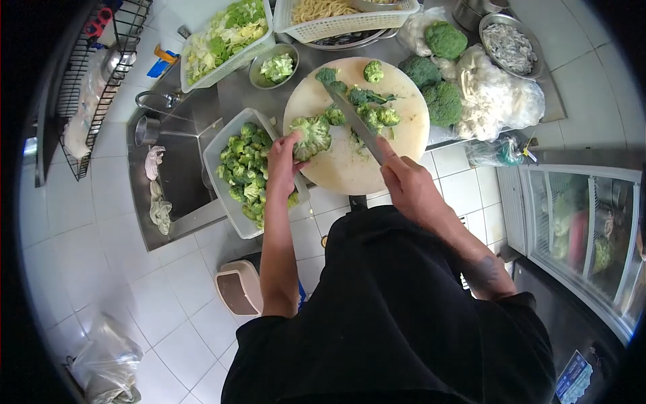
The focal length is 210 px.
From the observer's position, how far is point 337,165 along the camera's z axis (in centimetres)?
48.9

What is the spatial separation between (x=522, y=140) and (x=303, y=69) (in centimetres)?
92.2

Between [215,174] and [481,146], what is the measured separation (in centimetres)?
111.5

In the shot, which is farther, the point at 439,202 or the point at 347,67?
the point at 347,67

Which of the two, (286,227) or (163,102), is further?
(163,102)

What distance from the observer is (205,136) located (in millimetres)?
1042

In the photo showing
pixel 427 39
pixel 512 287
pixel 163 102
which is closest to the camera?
pixel 512 287

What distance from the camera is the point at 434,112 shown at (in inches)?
18.14

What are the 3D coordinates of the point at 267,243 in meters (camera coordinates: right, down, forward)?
(-0.140, 0.070, 0.383)

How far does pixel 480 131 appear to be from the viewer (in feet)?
1.501

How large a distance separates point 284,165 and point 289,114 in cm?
18.9

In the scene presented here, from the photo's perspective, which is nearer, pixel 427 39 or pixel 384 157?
pixel 384 157

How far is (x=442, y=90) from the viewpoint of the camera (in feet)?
1.365

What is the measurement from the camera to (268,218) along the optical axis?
38.9 centimetres

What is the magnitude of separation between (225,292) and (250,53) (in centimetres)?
115.0

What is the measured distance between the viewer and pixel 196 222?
28.47 inches

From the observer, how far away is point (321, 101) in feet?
1.632

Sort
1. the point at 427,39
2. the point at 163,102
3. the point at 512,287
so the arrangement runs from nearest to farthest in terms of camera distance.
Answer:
the point at 512,287 < the point at 427,39 < the point at 163,102

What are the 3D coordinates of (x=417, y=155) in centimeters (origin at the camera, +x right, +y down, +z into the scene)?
(18.2, -12.1, 45.1)

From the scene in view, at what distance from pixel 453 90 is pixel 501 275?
0.443m

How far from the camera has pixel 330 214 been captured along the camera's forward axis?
56.34 inches

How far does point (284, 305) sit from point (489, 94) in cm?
70.4

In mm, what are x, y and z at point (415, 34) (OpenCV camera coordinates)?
(221, -502, 417)
